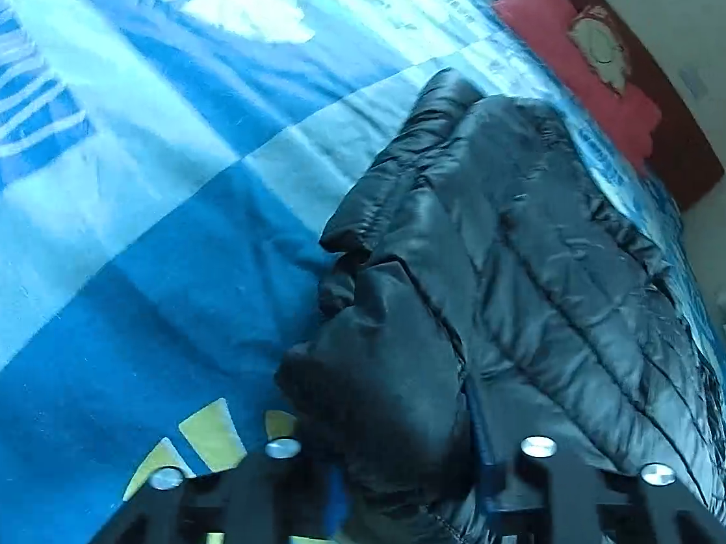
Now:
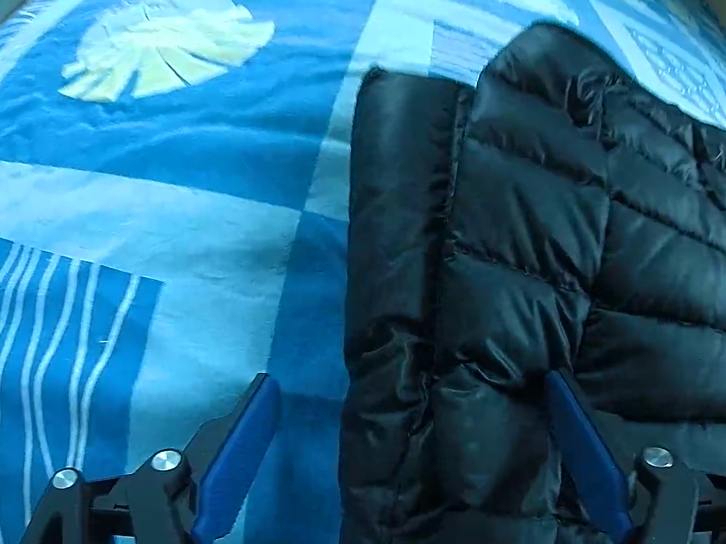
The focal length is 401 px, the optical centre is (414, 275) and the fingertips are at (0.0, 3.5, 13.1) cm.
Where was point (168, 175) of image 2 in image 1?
[160, 66]
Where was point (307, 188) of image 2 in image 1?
[254, 148]
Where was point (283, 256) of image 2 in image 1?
[201, 177]
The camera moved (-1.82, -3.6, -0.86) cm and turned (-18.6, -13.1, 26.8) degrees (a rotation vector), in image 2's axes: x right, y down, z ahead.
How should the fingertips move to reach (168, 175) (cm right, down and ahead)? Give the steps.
In image 1: (160, 66)
Lens distortion: large, but it has little effect on this depth
Without the rotation = (160, 66) rotated by (18.6, 13.1, -26.8) degrees = (144, 53)
Disparity in y = 53 − 175 = -122 px
Pixels from centre = 53 − 275 = -222 px
Depth = (focal length × move down − pixels from centre × move ahead) / disparity = (401 × (-3.6) − (-222) × (-0.86)) / (-122) = (-1443.6 − 190.92) / (-122) = -1634.52 / (-122) = 13.4 cm
Right of the camera ≈ -9.8 cm
Down from the camera ≈ -4.0 cm
From the fingertips = (right, down, depth) − fingertips = (-9.8, -4.0, 13.4) − (0.0, 3.5, 13.1) = (-9.8, -7.5, 0.3) cm
Between the fingers? no
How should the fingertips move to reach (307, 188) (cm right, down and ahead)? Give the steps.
In image 1: (254, 148)
Lens distortion: large, but it has little effect on this depth
Without the rotation = (254, 148) rotated by (18.6, 13.1, -26.8) degrees = (265, 81)
Disparity in y = 81 − 188 = -107 px
Pixels from centre = 81 − 275 = -194 px
Depth = (focal length × move down − pixels from centre × move ahead) / disparity = (401 × (-3.6) − (-194) × (-0.86)) / (-107) = (-1443.6 − 166.84) / (-107) = -1610.44 / (-107) = 15.1 cm
Right of the camera ≈ -4.2 cm
Down from the camera ≈ -3.4 cm
From the fingertips = (right, down, depth) − fingertips = (-4.2, -3.4, 15.1) − (0.0, 3.5, 13.1) = (-4.2, -6.9, 2.0) cm
Between the fingers? no
